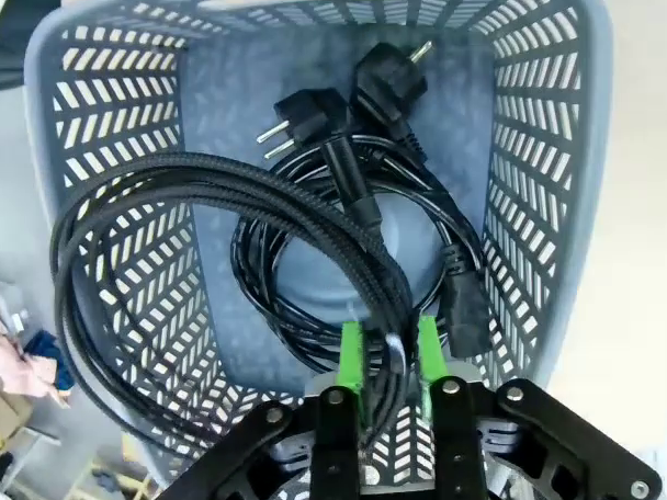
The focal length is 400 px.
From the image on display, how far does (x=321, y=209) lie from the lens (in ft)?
0.431

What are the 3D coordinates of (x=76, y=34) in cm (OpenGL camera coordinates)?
(-11.2, 9.5, -12.9)

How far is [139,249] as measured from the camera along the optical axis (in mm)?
218

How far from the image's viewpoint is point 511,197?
18.9cm

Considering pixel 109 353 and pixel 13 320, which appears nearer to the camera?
pixel 109 353

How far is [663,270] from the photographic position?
9.36 inches

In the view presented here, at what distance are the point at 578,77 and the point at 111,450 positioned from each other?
297.3 centimetres

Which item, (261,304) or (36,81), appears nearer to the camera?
(36,81)

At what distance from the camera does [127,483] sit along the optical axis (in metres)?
2.117

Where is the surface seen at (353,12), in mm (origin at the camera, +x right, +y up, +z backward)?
(10, 119, -175)

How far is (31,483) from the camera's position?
2.729 m

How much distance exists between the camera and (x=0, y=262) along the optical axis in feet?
5.304

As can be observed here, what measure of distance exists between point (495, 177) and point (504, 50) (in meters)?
0.073

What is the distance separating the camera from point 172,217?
25.1 centimetres

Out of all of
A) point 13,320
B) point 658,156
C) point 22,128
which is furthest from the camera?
point 13,320

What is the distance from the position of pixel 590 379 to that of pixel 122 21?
41.5 cm
